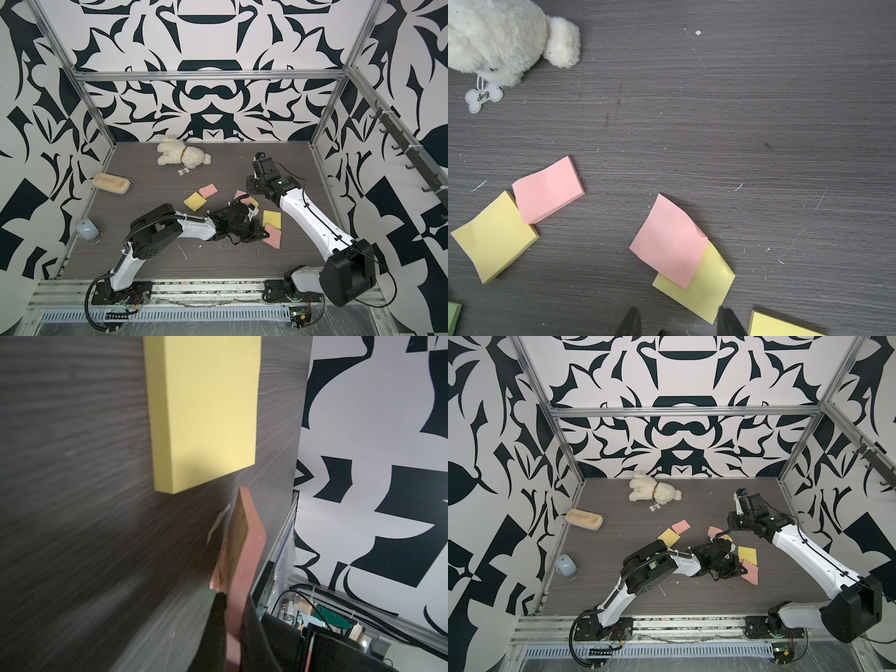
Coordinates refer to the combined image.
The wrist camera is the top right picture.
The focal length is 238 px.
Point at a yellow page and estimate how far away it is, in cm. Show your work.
Position in the image: (702, 288)
Edge pixels: (681, 304), (717, 250)
Size in the image = √((717 − 681)² + (304 − 250)²) = 65 px
True size ≈ 6.7 cm
Depth = focal length × true size / size in the image = 238 × 6.7 / 65 = 24.5 cm
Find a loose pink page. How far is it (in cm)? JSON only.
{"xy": [668, 240], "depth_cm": 26.5}
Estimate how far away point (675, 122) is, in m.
0.31
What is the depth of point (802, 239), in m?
0.26
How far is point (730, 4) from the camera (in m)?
0.34
